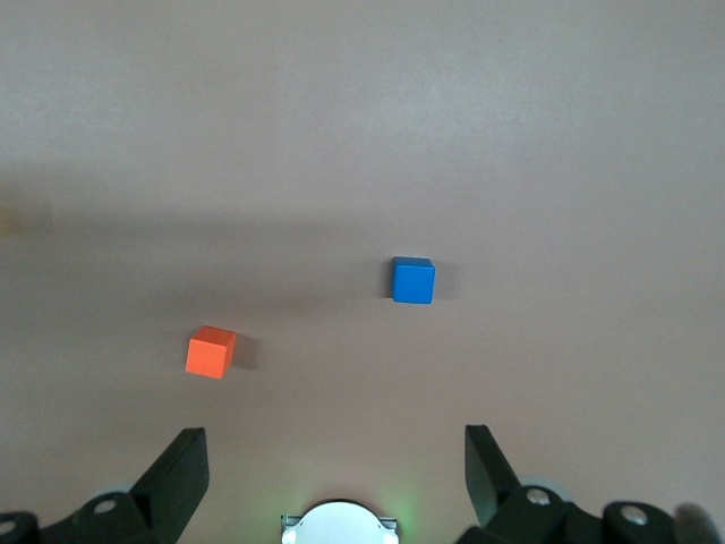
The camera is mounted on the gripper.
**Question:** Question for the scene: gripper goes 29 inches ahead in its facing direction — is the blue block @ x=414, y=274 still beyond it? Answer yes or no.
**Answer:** no

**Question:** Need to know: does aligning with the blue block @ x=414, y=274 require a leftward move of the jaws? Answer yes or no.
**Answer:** no

